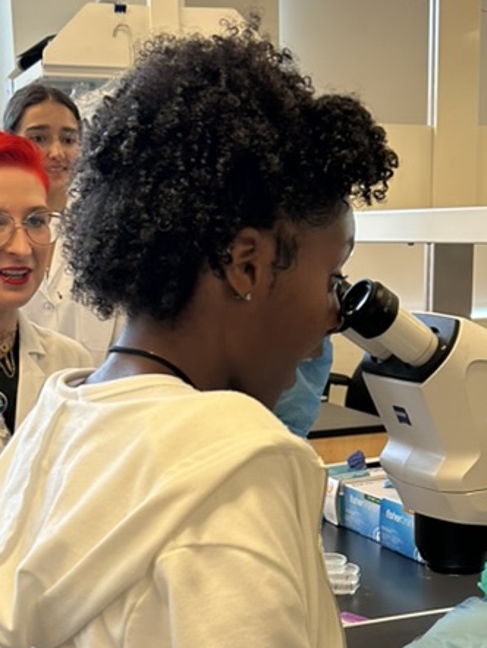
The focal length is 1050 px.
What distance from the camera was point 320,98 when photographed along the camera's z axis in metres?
0.82

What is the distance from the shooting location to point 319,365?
4.54ft

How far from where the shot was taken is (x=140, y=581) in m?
0.63

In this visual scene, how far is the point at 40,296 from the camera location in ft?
7.02

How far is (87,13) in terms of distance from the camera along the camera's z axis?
260 cm

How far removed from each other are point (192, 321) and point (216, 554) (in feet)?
0.69

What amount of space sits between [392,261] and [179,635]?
11.3 feet

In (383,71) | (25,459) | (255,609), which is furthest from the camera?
(383,71)

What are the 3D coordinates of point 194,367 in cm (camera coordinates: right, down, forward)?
(-4, 3, 78)

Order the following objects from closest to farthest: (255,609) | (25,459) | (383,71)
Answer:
(255,609)
(25,459)
(383,71)

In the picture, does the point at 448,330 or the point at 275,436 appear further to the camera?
the point at 448,330

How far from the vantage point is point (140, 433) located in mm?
675

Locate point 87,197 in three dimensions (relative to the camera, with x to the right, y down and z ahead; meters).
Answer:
(-0.12, -0.09, 0.82)

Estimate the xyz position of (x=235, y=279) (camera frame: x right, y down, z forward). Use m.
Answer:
(-0.01, -0.03, 0.77)

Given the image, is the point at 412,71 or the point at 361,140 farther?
the point at 412,71

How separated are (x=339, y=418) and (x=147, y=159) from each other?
5.12 ft

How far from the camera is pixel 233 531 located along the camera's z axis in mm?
627

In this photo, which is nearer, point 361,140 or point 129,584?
point 129,584

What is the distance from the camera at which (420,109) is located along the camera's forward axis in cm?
414

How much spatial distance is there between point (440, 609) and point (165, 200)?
73 cm

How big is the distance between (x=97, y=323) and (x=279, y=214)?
52.4 inches

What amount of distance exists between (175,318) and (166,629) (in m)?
0.24

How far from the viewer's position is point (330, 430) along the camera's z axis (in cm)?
215
